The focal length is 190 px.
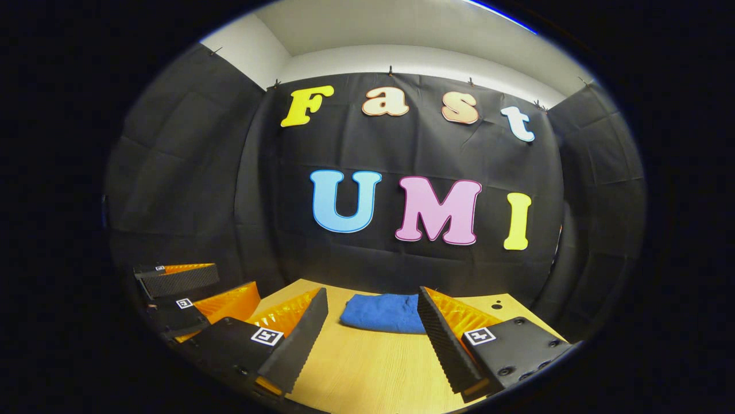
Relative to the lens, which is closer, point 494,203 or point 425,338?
point 425,338

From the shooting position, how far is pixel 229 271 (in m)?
0.735

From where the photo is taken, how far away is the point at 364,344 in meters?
0.420

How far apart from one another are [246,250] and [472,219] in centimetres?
113.4

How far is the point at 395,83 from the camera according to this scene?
76.3 centimetres

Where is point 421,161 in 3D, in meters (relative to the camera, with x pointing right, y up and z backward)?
(0.227, 0.243, -0.746)

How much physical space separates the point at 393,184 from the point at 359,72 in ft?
2.720

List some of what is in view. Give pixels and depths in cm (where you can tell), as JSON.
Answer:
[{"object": "worktop", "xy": [367, 367]}, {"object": "garment", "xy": [383, 313], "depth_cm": 58.3}]

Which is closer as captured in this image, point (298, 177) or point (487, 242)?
point (487, 242)

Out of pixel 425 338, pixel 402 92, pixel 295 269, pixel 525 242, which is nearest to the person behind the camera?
pixel 425 338

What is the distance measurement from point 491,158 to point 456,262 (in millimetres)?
560

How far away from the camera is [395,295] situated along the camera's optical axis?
0.754 m

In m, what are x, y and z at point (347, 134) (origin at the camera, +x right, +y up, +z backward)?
(-0.105, 0.413, -0.802)

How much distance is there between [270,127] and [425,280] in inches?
48.06

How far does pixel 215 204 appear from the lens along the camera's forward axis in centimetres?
70.0

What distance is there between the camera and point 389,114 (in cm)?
76.8

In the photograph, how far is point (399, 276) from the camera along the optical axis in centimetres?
78.9

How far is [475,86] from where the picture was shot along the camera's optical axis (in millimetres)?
675
